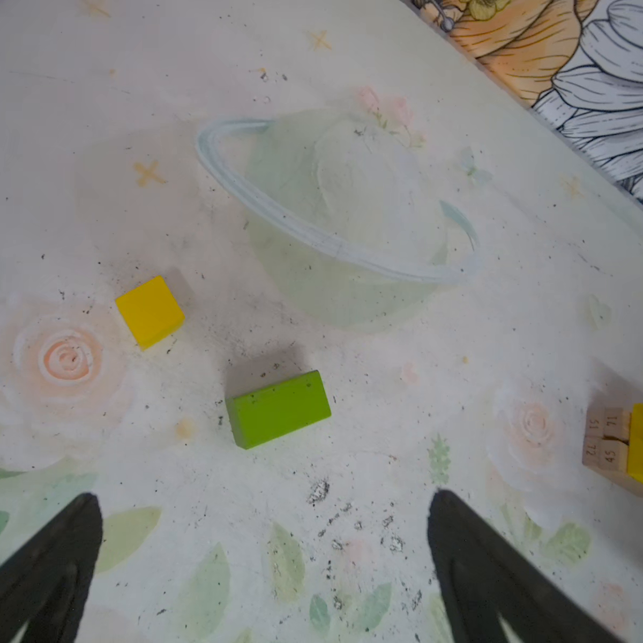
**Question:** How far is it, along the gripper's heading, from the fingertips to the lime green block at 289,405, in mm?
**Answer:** 117 millimeters

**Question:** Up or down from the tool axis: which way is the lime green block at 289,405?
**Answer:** down

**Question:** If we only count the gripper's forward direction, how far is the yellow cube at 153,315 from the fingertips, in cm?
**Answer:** 13.1 centimeters

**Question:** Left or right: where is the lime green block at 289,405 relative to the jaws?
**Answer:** right

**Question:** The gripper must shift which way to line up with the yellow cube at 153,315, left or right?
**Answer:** left

